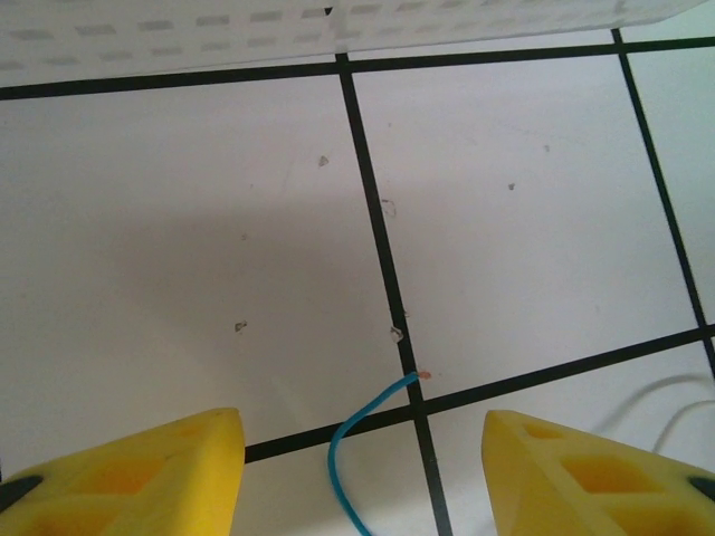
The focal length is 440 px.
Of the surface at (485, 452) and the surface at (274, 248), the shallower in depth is the surface at (485, 452).
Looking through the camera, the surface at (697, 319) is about 5.6 inches away.
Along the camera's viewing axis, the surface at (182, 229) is 4.5 inches out.
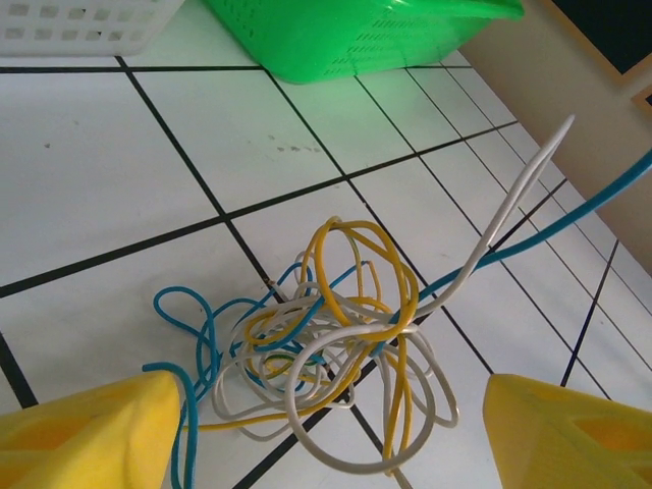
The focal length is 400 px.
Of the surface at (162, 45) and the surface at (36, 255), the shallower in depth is the surface at (36, 255).
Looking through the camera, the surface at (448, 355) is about 9.2 inches away.
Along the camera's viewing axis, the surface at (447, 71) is 19.4 inches out.
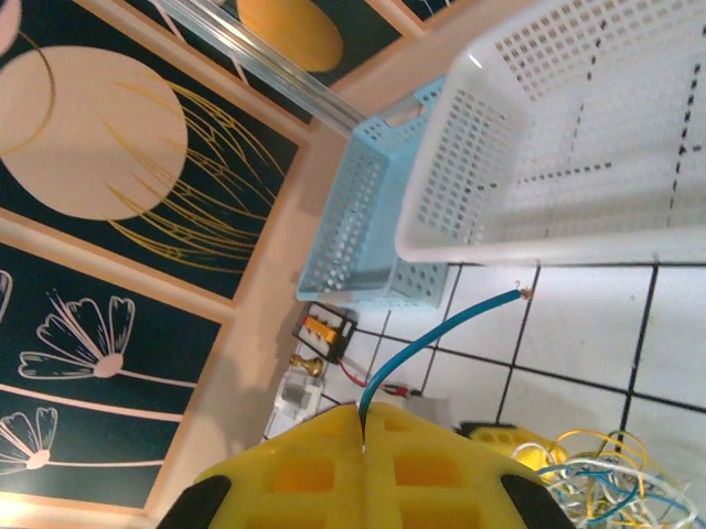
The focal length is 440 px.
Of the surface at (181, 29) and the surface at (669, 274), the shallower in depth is the surface at (669, 274).
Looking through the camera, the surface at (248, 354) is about 29.9 inches away.
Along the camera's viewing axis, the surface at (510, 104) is 19.3 inches out.
